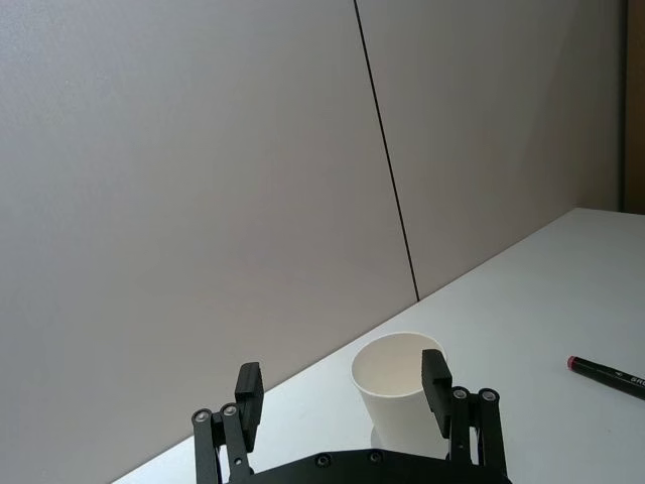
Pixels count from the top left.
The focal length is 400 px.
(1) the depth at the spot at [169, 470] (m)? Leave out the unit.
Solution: 0.444
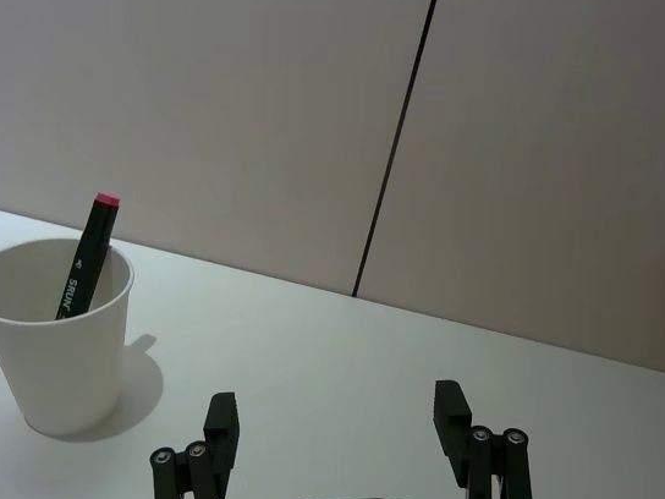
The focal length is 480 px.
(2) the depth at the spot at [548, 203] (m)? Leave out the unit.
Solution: 0.441
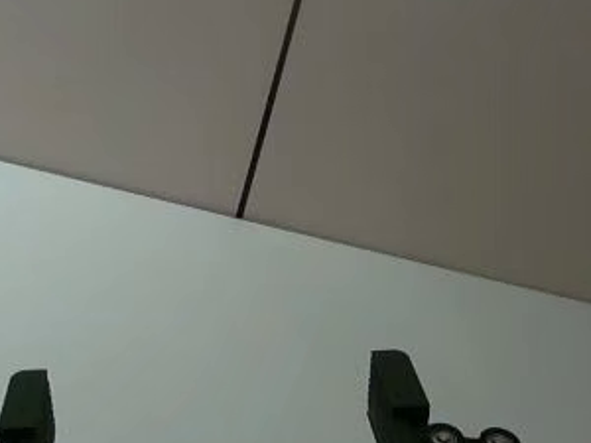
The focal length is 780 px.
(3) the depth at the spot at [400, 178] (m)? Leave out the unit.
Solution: 0.503
